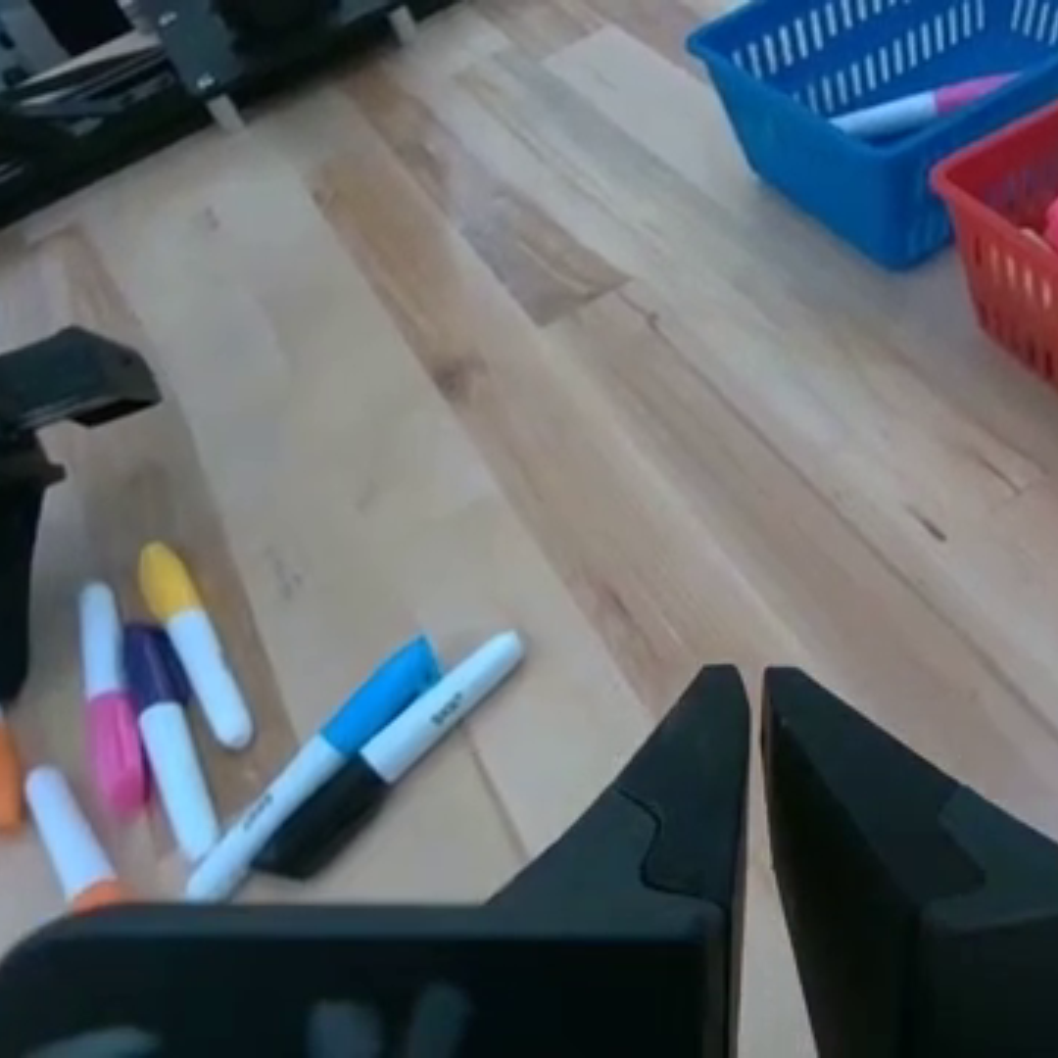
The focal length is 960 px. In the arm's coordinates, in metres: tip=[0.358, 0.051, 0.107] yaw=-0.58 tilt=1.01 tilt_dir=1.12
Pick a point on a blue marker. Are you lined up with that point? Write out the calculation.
Blue marker: at (404, 677)
Going straight down, the gripper lands at: (820, 952)
Offset right in the image ≈ -0.106 m
Offset up in the image ≈ 0.074 m
Image right, in the arm's axes = (cos(yaw), sin(yaw)) = (cos(-0.58), sin(-0.58)) = (0.836, -0.548)
Image up, in the arm's axes = (-sin(yaw), cos(yaw)) = (0.548, 0.836)
Move = offset right * image right + offset up * image up = -0.106 * (0.836, -0.548) + 0.074 * (0.548, 0.836) = (-0.048, 0.120) m
Goal = tip + move = (0.358, 0.051) + (-0.048, 0.120) = (0.310, 0.171) m
Length of the move = sqrt((-0.048)^2 + 0.120^2) = 0.129 m
Lined up (within 0.02 m)? 0.129 >= 0.02, so no
